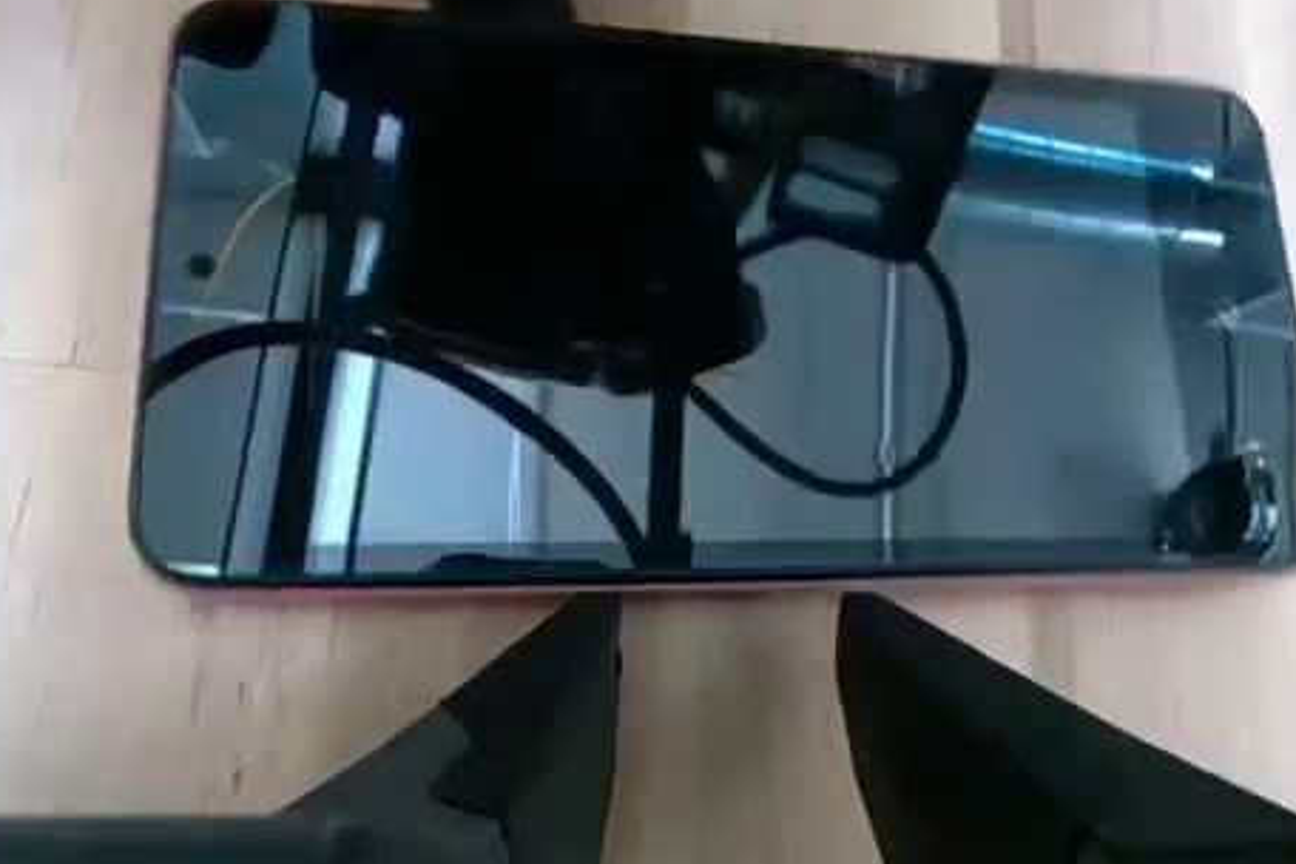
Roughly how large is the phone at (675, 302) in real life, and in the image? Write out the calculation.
Real size ≈ 14.7 cm
Edges: (150, 290), (1295, 317)
Size in pixels = sqrt((1295 - 150)^2 + (317 - 290)^2) = 1145 px
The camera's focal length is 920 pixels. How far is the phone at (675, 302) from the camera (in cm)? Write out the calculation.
Distance = focal length * real size / size in pixels = 920 * 14.7 / 1145 = 11.8 cm
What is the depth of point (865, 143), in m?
0.119
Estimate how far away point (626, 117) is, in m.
0.114
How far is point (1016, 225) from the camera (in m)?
0.120
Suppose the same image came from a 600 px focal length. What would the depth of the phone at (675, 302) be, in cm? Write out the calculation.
Distance = focal length * real size / size in pixels = 600 * 14.7 / 1145 = 7.7 cm
